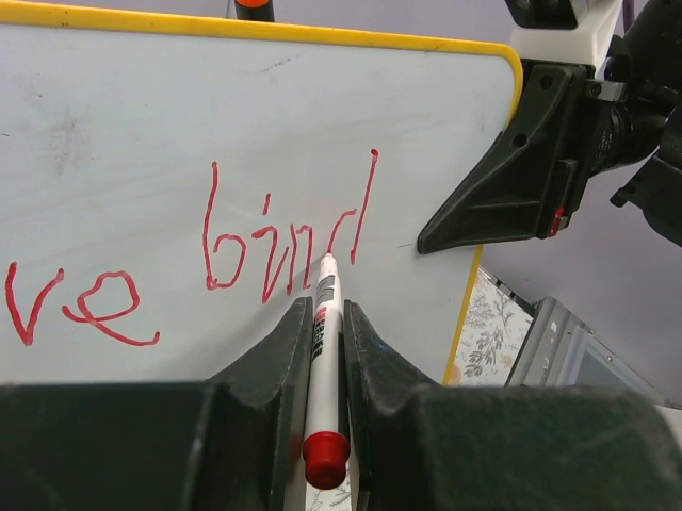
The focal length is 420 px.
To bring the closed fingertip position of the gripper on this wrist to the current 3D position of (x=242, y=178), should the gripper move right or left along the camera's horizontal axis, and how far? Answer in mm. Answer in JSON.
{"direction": "left", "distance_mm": 35}

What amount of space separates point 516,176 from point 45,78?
0.745 ft

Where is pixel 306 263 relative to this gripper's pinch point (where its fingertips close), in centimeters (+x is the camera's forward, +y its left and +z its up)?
(5.3, 1.1, 1.6)

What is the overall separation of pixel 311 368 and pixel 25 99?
11.5cm

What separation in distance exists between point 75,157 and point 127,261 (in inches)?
1.60

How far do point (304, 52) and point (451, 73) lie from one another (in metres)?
0.082

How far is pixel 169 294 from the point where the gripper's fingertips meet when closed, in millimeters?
68

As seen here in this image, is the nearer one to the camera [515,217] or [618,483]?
[618,483]

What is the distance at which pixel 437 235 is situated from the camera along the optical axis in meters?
0.242

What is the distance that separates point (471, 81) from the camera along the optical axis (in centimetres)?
21.4

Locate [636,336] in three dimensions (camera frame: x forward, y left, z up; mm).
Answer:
(645, -475, -121)

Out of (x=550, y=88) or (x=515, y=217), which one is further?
(x=515, y=217)

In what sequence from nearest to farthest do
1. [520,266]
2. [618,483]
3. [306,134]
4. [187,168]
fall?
1. [618,483]
2. [187,168]
3. [306,134]
4. [520,266]

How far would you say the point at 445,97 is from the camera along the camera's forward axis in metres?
0.209

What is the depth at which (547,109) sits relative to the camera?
0.743 ft

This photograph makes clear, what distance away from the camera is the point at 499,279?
0.728 metres

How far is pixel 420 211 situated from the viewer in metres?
0.233

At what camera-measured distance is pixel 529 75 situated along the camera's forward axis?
0.239 metres

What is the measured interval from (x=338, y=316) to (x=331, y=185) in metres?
0.074

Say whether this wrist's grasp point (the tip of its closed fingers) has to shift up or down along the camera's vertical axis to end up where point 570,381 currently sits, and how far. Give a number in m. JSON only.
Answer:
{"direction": "down", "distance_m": 0.162}

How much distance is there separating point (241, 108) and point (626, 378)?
2.456 ft

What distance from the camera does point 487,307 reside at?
634 millimetres

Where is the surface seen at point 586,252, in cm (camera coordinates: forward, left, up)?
(61.5, -37.7, 1.0)

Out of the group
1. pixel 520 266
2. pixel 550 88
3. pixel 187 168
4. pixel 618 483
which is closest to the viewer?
pixel 618 483

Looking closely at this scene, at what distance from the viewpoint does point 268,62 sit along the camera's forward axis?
15.5cm

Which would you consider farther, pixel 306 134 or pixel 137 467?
pixel 306 134

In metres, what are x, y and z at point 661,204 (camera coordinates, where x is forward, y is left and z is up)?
(0.266, -0.212, 0.035)
